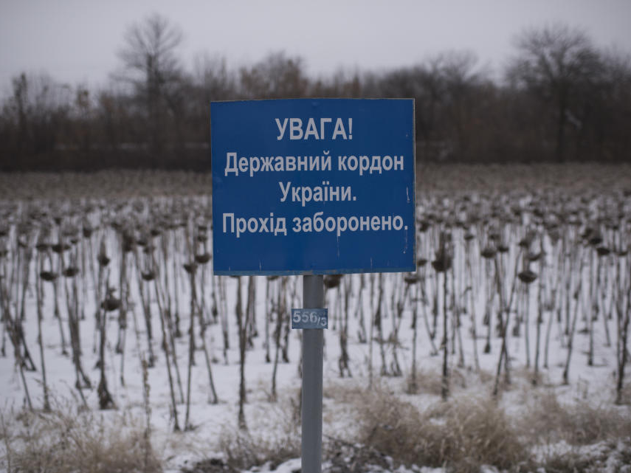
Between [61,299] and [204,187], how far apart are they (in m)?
12.9

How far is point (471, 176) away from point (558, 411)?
17.2 m

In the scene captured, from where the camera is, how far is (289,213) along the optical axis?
2.05m

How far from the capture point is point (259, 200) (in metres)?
2.06

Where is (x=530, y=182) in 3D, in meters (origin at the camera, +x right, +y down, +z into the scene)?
(7.60, -1.91, 17.67)

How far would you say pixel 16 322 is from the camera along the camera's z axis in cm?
443

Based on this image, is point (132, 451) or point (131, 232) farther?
point (131, 232)

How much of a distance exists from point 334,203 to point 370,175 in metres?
0.20

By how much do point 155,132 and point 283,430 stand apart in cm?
3107

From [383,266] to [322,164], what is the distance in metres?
0.49

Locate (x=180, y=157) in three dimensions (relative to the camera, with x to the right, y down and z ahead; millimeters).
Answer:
(-8128, -4754, 30140)

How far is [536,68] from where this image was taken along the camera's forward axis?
3619 cm

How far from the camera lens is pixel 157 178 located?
2209 cm

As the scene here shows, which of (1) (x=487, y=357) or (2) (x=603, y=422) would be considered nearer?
(2) (x=603, y=422)

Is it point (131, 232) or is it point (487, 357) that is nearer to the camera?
point (487, 357)

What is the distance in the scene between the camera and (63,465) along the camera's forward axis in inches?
117

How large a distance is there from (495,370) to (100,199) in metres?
12.6

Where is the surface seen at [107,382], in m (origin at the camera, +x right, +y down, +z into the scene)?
(-1.87, 1.31, 4.50)

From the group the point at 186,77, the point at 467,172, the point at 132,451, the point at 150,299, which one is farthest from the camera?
the point at 186,77

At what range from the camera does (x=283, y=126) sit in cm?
206

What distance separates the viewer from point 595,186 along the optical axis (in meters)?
15.8

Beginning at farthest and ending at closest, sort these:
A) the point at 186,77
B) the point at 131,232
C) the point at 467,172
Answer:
the point at 186,77 → the point at 467,172 → the point at 131,232

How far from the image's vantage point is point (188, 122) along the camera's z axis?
113ft
